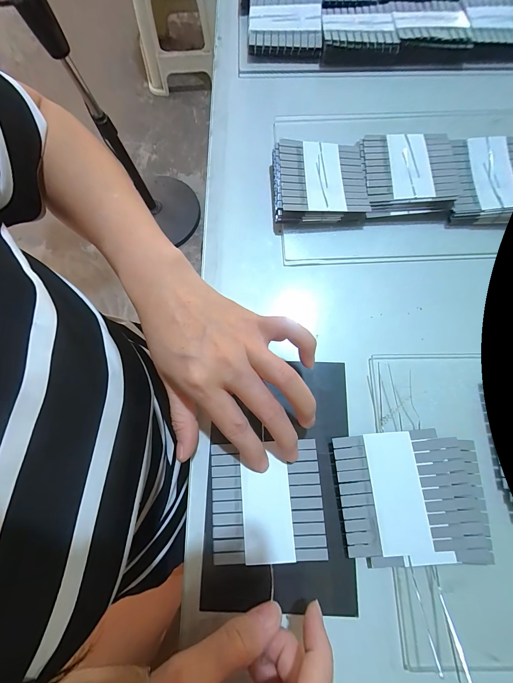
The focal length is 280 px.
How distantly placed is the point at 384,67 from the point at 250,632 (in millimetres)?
504

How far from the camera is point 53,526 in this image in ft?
0.539

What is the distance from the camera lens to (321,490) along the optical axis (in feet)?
0.681

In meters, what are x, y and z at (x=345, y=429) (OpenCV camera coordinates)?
(0.068, 0.067, 0.215)

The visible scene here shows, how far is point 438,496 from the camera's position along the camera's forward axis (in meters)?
0.201

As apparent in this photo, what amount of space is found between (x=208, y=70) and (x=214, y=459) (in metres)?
1.523

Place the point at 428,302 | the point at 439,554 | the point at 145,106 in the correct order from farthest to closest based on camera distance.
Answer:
the point at 145,106
the point at 428,302
the point at 439,554

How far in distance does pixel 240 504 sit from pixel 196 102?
1633mm

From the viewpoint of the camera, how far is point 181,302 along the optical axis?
0.198m

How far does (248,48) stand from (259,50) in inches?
0.50

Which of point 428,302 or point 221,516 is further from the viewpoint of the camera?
point 428,302

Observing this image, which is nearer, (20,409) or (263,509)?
(20,409)

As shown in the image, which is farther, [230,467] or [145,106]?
[145,106]

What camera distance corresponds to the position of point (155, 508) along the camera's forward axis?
0.311 m

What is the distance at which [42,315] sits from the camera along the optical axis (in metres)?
0.169

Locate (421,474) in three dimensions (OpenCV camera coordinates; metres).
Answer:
(0.120, 0.096, 0.206)

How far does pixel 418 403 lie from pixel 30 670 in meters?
0.282

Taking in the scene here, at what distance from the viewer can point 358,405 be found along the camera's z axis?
0.223 metres

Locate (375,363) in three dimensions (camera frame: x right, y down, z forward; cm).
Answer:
(9.8, 1.8, 23.3)

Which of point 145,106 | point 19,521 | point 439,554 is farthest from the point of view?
point 145,106

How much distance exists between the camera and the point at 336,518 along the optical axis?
8.06 inches

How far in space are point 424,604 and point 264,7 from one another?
22.19 inches

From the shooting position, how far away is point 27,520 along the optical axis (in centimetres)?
15.6
